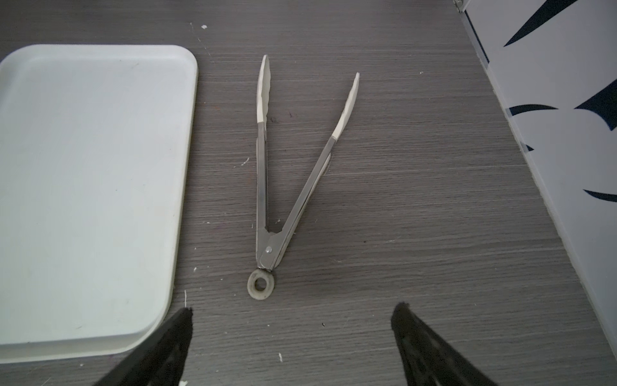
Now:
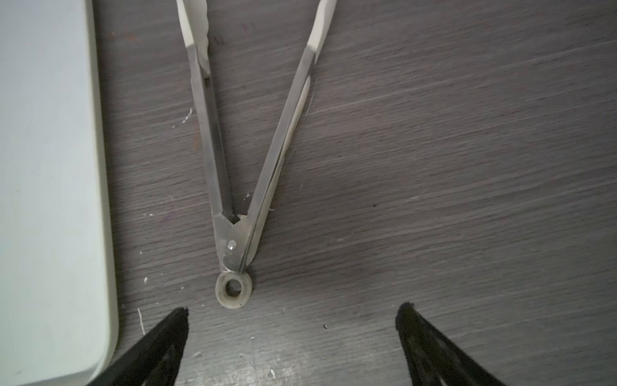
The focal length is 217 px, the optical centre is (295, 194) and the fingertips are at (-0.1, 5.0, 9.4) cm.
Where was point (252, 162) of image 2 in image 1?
[285, 199]
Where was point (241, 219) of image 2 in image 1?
[277, 233]
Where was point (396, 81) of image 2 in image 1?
[383, 164]
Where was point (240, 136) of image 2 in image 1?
[279, 181]
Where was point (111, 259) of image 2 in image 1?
[176, 249]
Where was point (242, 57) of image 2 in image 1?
[287, 132]
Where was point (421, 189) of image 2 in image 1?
[396, 236]
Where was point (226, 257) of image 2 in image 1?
[263, 257]
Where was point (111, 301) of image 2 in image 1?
[172, 279]
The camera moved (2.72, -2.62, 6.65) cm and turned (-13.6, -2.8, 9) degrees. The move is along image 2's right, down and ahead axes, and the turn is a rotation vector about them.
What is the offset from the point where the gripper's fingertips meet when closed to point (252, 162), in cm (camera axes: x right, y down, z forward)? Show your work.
Match in image 1: (285, 199)
Lens distortion: small
Corrected for the turn = (285, 199) rotated by (13.6, 2.8, -9) degrees = (292, 148)
Disparity in x = 292 - 252 = 40 px
Pixels from centre = 292 - 295 = -3 px
Depth = (focal length * move right - pixels from centre * move ahead) / disparity = (217 * 2.72 - (-3) * 6.65) / 40 = (590.24 - (-19.95)) / 40 = 610.19 / 40 = 15.3 cm
Right of the camera = (x - centre x) * depth / focal length = (252 - 295) * 15.3 / 217 = -3.0 cm
Down from the camera = (y - centre y) * depth / focal length = (162 - 194) * 15.3 / 217 = -2.3 cm
From the fingertips = (right, down, depth) - fingertips = (-3.0, -2.3, 15.3) - (-0.1, 5.0, 9.4) = (-2.9, -7.3, 5.9) cm
If I closed now, would that point be between the fingertips? no
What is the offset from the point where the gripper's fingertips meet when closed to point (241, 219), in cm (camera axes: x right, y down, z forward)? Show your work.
Match in image 1: (277, 233)
Lens distortion: small
Corrected for the turn = (277, 233) rotated by (13.6, 2.8, -9) degrees = (290, 183)
Disparity in x = 290 - 241 = 49 px
Pixels from centre = 290 - 295 = -5 px
Depth = (focal length * move right - pixels from centre * move ahead) / disparity = (217 * 2.72 - (-5) * 6.65) / 49 = (590.24 - (-33.25)) / 49 = 623.49 / 49 = 12.7 cm
Right of the camera = (x - centre x) * depth / focal length = (241 - 295) * 12.7 / 217 = -3.2 cm
Down from the camera = (y - centre y) * depth / focal length = (219 - 194) * 12.7 / 217 = 1.5 cm
From the fingertips = (right, down, depth) - fingertips = (-3.2, 1.5, 12.7) - (-0.1, 5.0, 9.4) = (-3.1, -3.5, 3.3) cm
If I closed now, would that point be between the fingertips? no
